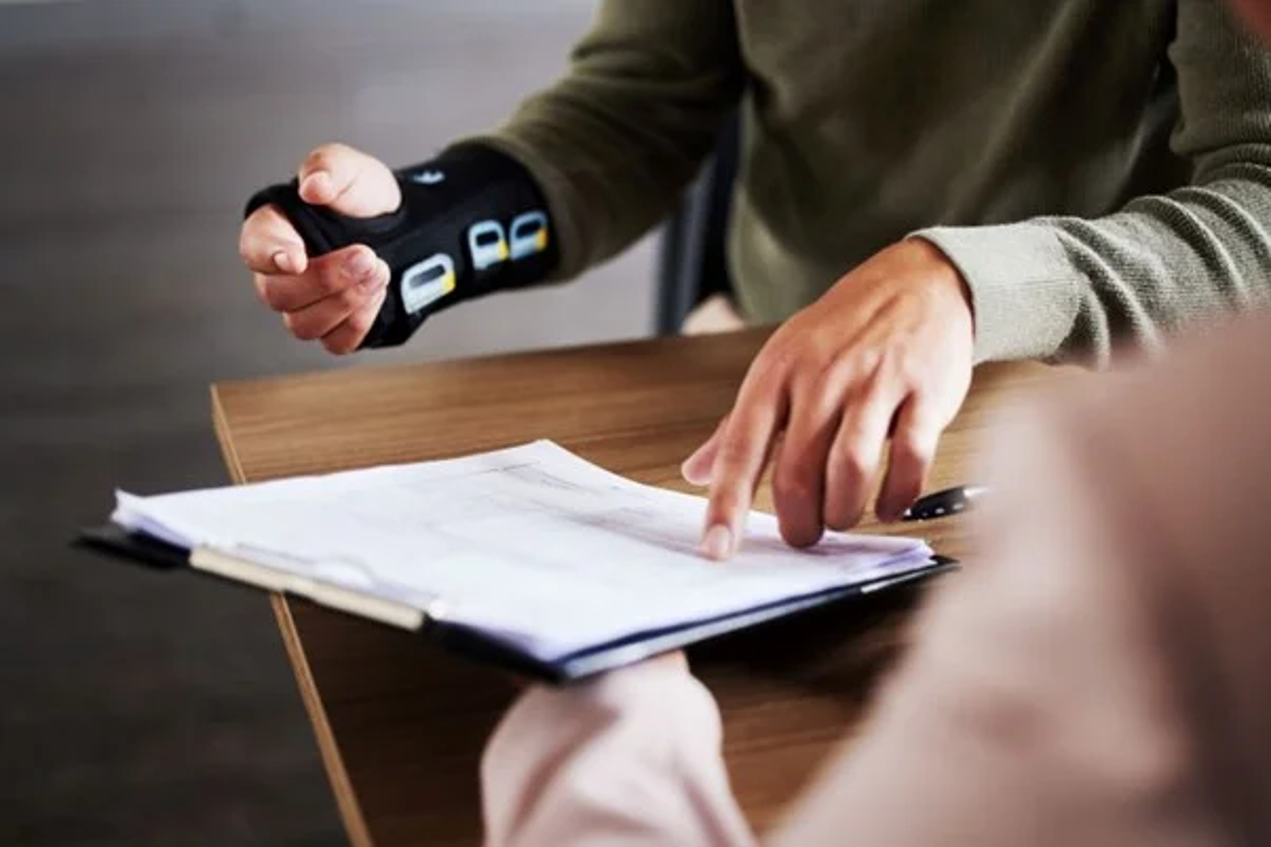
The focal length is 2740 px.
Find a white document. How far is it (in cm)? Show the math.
Pixel: (514, 543)
Edges: (115, 512), (925, 562)
Span in the image = sqrt((925 - 115)**2 + (562 - 512)**2) = 812 px
True span ~ 31.8 cm
Distance = focal length * true span / span in the image = 2740 * 31.8 / 812 = 107.3 cm
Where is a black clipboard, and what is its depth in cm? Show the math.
Pixel: (518, 657)
Edges: (74, 543), (955, 569)
Span in the image = sqrt((955 - 74)**2 + (569 - 543)**2) = 881 px
True span ~ 31.9 cm
Distance = focal length * true span / span in the image = 2740 * 31.9 / 881 = 99.2 cm
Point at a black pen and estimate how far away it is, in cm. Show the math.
Pixel: (944, 503)
Edges: (900, 518), (987, 491)
Span in the image = sqrt((987 - 900)**2 + (518 - 491)**2) = 91 px
True span ~ 3.9 cm
Distance = focal length * true span / span in the image = 2740 * 3.9 / 91 = 117.4 cm
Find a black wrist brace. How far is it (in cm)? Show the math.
Pixel: (438, 235)
Edges: (245, 214), (549, 224)
Span in the image = sqrt((549 - 245)**2 + (224 - 214)**2) = 304 px
True span ~ 15.9 cm
Distance = focal length * true span / span in the image = 2740 * 15.9 / 304 = 143.3 cm
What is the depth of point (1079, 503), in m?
0.770
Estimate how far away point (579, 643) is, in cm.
97.8
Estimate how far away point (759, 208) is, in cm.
165.7
